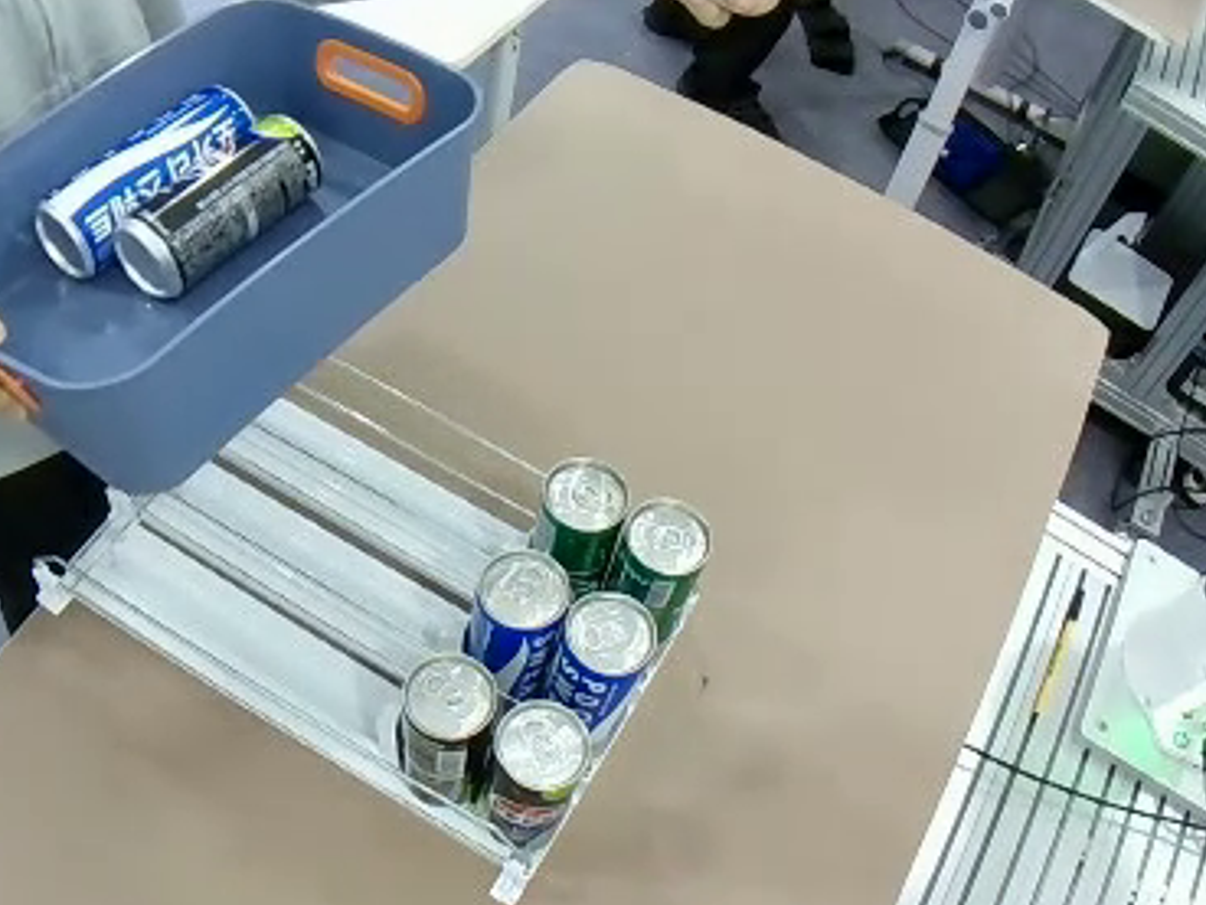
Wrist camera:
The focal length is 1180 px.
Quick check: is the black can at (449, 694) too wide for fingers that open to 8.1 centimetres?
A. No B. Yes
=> A.
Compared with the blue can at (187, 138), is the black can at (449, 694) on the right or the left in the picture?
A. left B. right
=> B.
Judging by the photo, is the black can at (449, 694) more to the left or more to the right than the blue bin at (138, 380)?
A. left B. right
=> B.
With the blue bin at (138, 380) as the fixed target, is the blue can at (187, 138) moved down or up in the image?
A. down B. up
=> A.
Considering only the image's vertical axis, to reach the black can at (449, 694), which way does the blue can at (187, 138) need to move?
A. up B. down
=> B.
